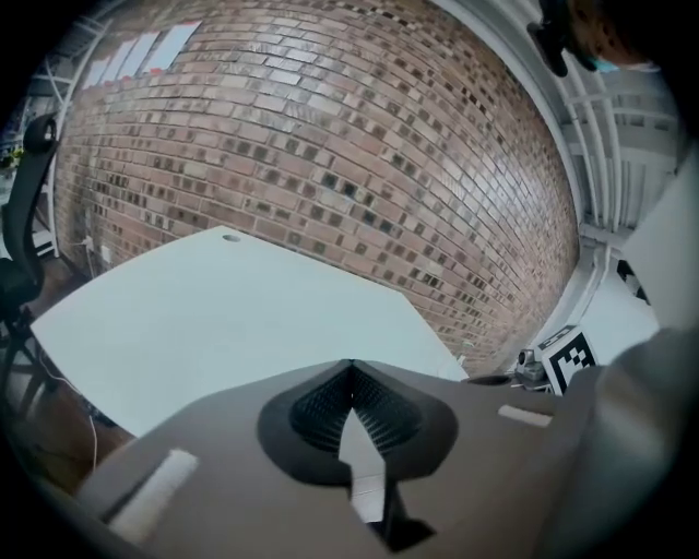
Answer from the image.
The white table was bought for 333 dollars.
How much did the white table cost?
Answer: The white table cost 333 dollars.
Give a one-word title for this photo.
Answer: Workspace
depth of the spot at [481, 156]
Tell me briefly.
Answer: The depth is 21.1 inches.
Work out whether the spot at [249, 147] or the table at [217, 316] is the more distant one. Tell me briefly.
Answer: Probably the spot at [249, 147].
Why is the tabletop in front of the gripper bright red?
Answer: The tabletop isn't red; it is white.
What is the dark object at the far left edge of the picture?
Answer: An office chair
